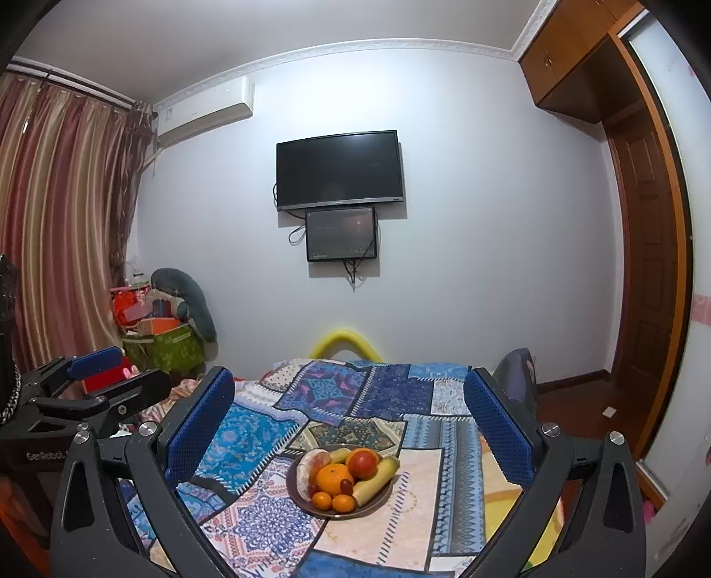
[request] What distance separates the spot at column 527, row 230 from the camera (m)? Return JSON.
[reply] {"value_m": 1.401}
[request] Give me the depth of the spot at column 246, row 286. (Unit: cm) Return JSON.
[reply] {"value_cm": 168.0}
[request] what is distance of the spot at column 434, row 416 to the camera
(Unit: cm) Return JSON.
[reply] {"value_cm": 63.2}
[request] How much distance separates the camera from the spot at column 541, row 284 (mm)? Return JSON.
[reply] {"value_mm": 1430}
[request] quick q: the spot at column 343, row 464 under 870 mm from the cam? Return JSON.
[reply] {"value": true}
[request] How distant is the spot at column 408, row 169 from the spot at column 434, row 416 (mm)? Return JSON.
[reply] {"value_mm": 1339}
